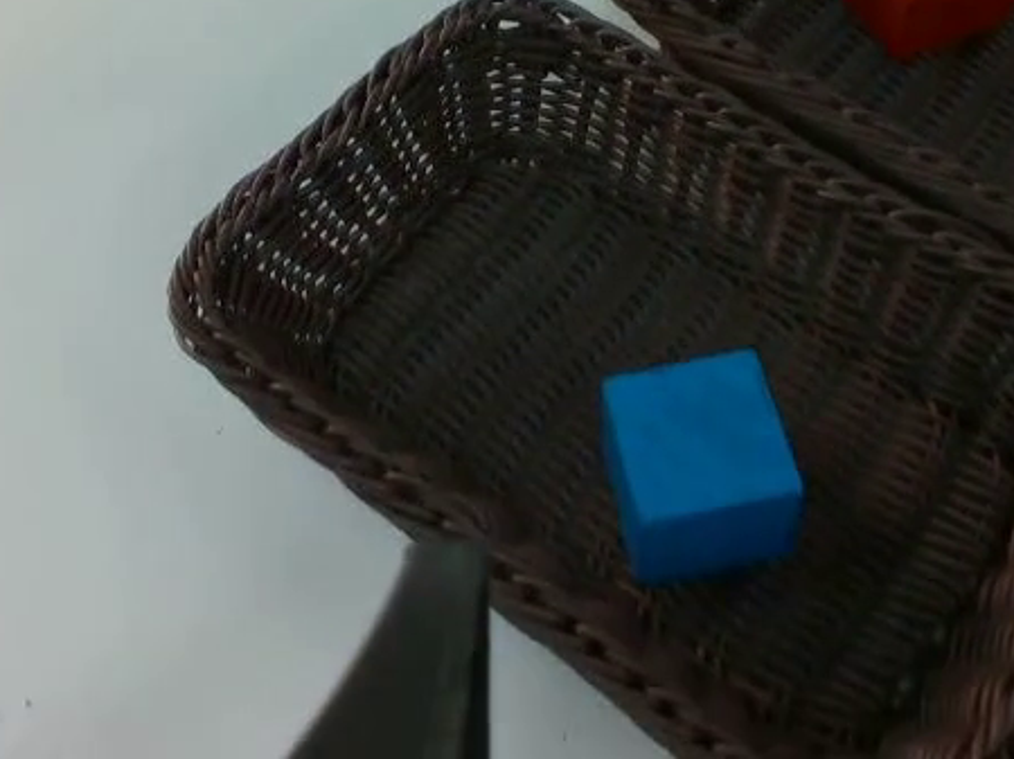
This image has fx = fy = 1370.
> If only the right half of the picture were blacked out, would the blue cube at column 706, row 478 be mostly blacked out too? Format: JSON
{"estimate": "yes"}
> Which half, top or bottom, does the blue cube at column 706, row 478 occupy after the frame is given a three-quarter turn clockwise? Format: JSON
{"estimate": "top"}
